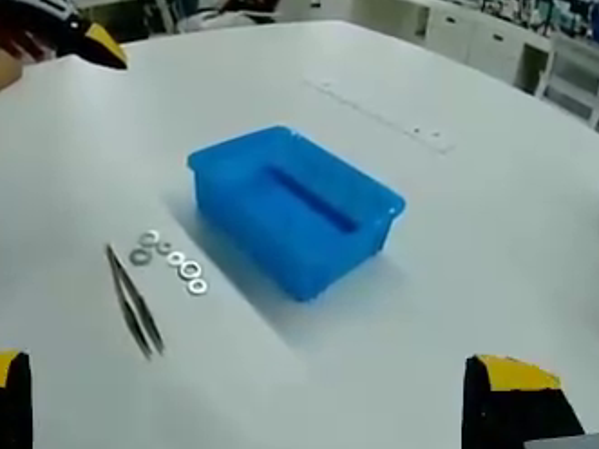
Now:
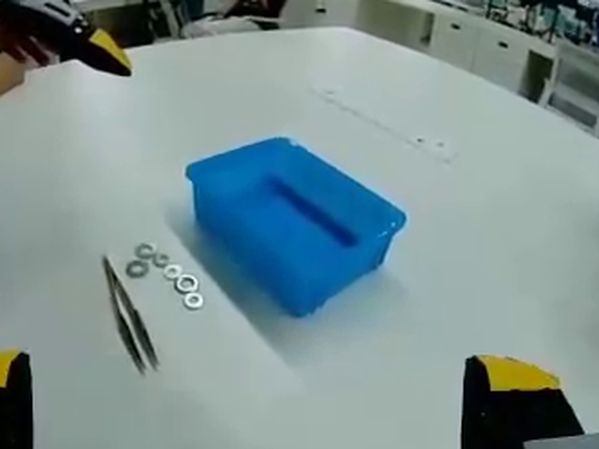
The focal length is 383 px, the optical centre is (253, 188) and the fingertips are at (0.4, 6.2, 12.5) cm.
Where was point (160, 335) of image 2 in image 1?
[165, 321]
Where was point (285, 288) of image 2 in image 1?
[287, 274]
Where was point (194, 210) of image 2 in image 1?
[196, 199]
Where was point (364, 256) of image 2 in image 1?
[364, 242]
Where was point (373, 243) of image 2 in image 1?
[373, 229]
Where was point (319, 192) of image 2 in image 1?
[319, 180]
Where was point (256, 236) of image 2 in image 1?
[258, 223]
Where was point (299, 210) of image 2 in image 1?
[300, 198]
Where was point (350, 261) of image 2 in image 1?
[350, 247]
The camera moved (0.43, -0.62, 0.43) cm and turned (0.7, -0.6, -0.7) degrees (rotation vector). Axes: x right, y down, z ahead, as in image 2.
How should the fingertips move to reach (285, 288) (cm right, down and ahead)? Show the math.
In image 1: (287, 274)
Lens distortion: small
With the camera's turn undone = (287, 274) rotated by (-0.7, 0.6, 0.7) degrees = (290, 279)
Shift in y = 279 - 288 = -9 px, too small to triangulate
Depth: about 27.5 cm
Right of the camera: about 2.3 cm
Down from the camera: about 7.4 cm
From the fingertips = (right, down, depth) - fingertips = (2.3, 7.4, 27.5) - (0.4, 6.2, 12.5) = (1.9, 1.2, 15.0) cm
Between the fingers? no
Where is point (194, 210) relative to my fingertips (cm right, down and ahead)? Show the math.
In image 1: (196, 199)
Lens distortion: small
With the camera's turn undone = (196, 199) rotated by (-0.7, 0.6, 0.7) degrees = (200, 203)
Shift in y = 203 - 210 = -7 px, too small to triangulate
Depth: about 36.8 cm
Right of the camera = (x - centre x) * depth / focal length = (194 - 253) * 36.8 / 383 = -5.7 cm
Down from the camera = (y - centre y) * depth / focal length = (210 - 188) * 36.8 / 383 = 2.1 cm
From the fingertips = (right, down, depth) - fingertips = (-5.7, 2.1, 36.8) - (0.4, 6.2, 12.5) = (-6.1, -4.1, 24.3) cm
Between the fingers? no
